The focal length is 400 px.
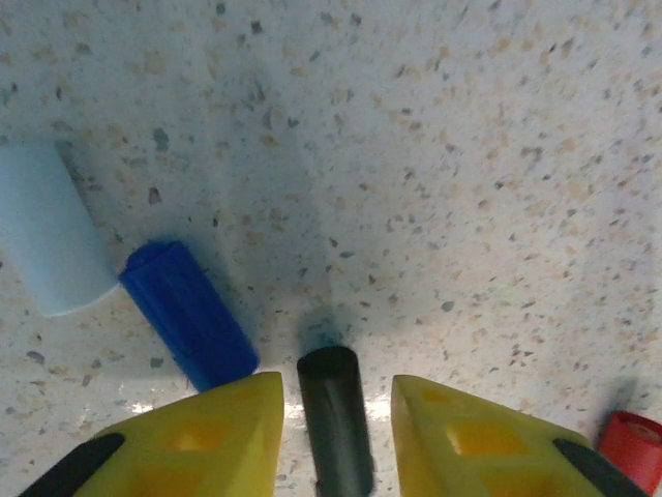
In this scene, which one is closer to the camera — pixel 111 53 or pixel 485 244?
pixel 111 53

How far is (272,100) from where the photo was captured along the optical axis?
85 mm

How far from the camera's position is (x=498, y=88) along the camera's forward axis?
0.304 feet

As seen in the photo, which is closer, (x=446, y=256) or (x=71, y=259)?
(x=71, y=259)

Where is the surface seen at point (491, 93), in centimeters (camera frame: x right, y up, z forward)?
(3.7, 3.6, 9.3)

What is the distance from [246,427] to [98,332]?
0.048 metres

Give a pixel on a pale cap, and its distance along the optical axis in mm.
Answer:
(52, 228), 74 mm

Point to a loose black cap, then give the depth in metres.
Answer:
[331, 409], 0.095 metres

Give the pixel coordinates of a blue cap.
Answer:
(188, 311)

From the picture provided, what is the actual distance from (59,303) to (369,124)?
73 mm

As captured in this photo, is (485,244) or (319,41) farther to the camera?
(485,244)

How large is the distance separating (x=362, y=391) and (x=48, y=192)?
82 mm

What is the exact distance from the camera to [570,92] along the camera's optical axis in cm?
9.6

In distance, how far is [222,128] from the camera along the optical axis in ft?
0.277

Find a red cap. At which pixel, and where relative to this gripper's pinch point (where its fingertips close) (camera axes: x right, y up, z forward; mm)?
(633, 447), offset (88, -25, 24)

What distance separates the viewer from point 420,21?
0.281 ft

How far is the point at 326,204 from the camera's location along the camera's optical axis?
9.3 cm

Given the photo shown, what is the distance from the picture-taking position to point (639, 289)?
0.383ft

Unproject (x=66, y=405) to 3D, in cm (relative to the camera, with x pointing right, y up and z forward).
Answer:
(-6.3, -3.7, 9.5)

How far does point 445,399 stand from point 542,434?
0.017 meters

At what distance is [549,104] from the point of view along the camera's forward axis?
9.6 cm
